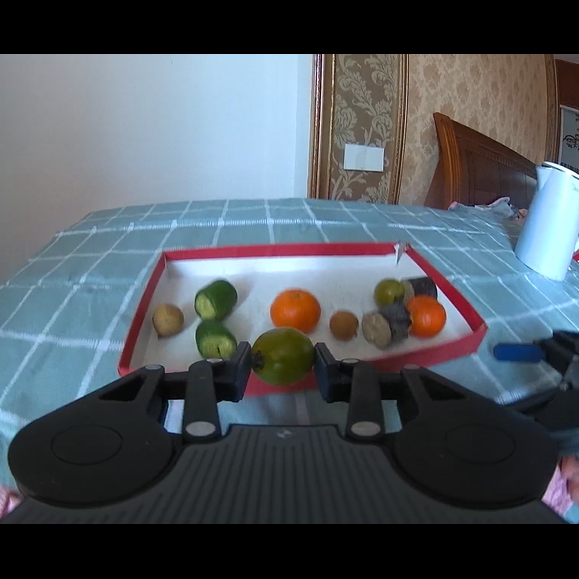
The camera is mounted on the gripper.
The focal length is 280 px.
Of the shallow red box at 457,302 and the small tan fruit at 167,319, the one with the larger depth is the shallow red box.
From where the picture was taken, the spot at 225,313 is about 252 millimetres away.
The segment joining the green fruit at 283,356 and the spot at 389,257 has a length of 279 millimetres.
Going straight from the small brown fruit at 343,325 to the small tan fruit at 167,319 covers 150 millimetres.
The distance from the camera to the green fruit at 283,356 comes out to 137 millimetres.
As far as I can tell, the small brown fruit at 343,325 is 238 millimetres from the camera.
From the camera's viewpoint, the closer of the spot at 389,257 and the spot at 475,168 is the spot at 389,257.
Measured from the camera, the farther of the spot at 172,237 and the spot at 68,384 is the spot at 172,237.
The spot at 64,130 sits 515 millimetres from the camera.
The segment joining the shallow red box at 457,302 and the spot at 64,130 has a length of 989 millimetres.
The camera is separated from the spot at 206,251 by 316 millimetres.
